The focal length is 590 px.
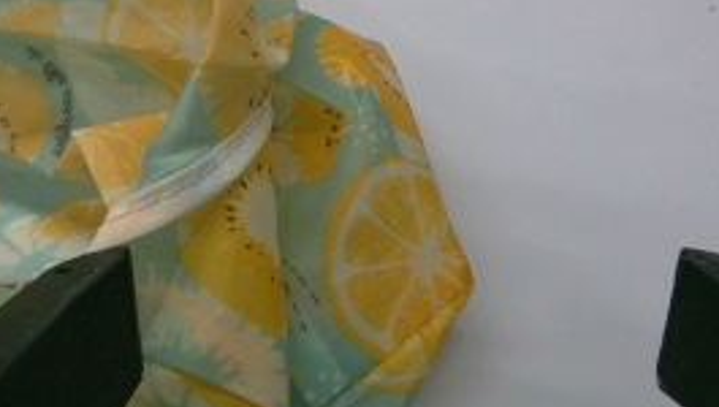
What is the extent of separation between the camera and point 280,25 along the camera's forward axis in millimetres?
144

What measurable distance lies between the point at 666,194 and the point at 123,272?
169mm

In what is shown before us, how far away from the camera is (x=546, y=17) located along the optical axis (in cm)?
24.7

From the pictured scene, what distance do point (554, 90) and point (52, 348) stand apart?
0.20 m

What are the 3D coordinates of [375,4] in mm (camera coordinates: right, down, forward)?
(7, -84, 255)

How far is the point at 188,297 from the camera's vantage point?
0.12 m

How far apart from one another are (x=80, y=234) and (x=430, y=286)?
0.11m

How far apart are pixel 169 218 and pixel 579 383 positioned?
0.11 m

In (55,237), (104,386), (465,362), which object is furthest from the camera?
(55,237)

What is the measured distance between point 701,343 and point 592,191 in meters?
0.11

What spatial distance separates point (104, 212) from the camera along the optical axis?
0.605ft

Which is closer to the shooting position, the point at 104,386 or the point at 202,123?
the point at 104,386

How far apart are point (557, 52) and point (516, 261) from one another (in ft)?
0.33

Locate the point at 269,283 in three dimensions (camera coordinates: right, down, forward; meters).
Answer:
(-0.018, 0.017, 0.120)

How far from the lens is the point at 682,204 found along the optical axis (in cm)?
18.7

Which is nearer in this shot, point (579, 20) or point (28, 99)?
point (28, 99)

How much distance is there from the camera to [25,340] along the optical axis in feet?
0.21

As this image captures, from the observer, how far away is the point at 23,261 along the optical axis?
0.17 m

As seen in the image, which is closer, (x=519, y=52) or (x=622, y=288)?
(x=622, y=288)

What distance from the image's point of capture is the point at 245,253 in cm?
12.0

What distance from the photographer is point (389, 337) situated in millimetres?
130

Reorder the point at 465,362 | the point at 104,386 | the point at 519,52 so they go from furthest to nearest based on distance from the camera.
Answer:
1. the point at 519,52
2. the point at 465,362
3. the point at 104,386

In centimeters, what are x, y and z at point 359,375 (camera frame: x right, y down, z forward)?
(0.0, 3.8, 12.7)
